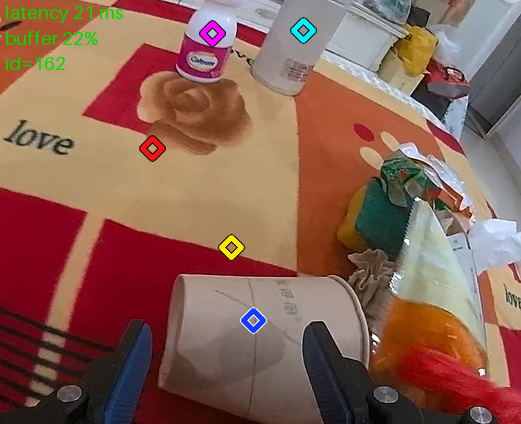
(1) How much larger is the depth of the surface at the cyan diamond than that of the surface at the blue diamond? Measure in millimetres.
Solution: Roughly 184 millimetres.
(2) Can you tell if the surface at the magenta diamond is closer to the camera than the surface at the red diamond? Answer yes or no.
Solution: No.
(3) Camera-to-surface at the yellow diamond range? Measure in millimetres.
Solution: About 219 millimetres.
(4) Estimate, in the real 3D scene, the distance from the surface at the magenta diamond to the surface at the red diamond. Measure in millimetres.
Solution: Roughly 141 millimetres.
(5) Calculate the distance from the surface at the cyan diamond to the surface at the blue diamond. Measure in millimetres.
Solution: Around 304 millimetres, point to point.
